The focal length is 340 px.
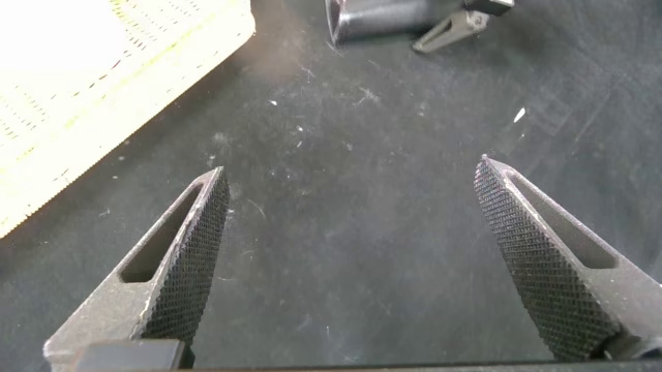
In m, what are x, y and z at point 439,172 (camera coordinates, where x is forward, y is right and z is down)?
(0.329, 0.113, -0.012)

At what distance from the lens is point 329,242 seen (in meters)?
0.295

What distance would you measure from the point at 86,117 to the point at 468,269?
0.339m

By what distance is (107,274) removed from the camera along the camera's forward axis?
0.265m

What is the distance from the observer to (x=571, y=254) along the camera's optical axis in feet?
0.269

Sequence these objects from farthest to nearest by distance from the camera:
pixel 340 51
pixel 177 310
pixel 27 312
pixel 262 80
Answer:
pixel 340 51
pixel 262 80
pixel 27 312
pixel 177 310

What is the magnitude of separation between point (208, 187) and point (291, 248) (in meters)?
0.187

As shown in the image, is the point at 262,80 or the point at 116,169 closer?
the point at 116,169

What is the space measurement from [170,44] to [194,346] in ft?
0.788

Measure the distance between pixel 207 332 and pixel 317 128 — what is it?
20.2 centimetres

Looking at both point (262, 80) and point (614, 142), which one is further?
point (614, 142)

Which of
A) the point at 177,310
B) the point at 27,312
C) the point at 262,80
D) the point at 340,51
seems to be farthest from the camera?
the point at 340,51

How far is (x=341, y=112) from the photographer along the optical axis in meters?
0.336

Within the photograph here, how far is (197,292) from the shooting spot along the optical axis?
96mm

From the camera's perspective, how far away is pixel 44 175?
0.844ft

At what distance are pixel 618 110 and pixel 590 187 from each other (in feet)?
0.373

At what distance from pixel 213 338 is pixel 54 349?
0.713 ft

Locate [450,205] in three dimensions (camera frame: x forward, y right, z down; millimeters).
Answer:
(320, 121, 20)

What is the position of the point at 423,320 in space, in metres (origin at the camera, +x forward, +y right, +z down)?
(0.284, 0.085, 0.116)

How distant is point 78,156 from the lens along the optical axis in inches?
10.63

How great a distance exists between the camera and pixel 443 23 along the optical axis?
0.345 meters

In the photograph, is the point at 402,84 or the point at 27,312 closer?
the point at 27,312

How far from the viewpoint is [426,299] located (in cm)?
29.0
